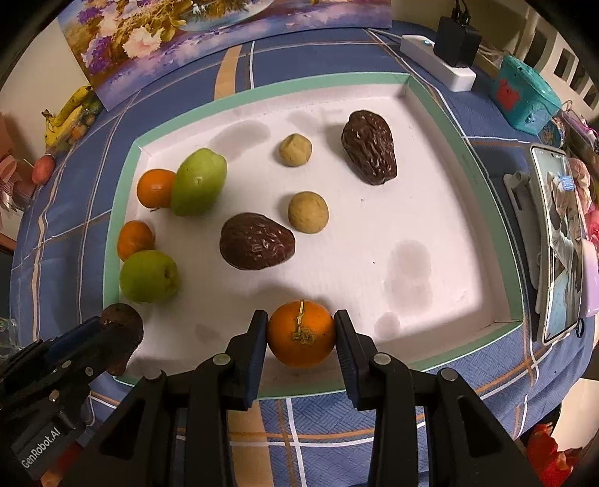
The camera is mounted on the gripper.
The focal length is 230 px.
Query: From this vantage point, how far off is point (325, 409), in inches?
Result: 4.7 inches.
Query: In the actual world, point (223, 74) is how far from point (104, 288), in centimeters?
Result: 27.9 centimeters.
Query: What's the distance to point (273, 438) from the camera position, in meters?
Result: 0.117 meters.
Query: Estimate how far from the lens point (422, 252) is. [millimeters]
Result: 135 millimeters.
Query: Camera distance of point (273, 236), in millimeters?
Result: 127 millimeters.
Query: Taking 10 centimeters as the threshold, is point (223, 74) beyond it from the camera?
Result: Yes.
